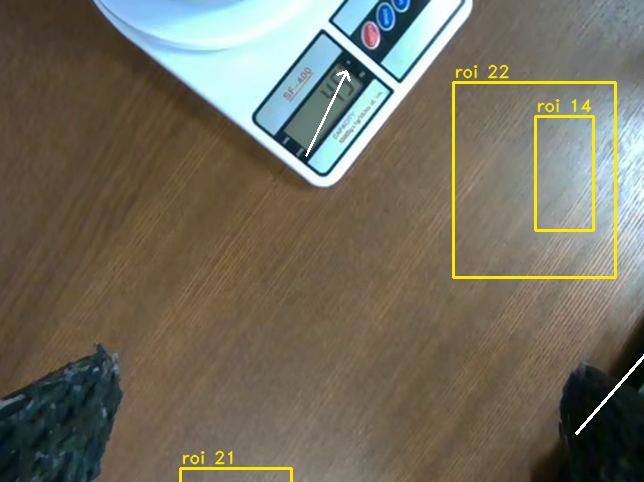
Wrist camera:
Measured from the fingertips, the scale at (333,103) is 21.3 cm away.
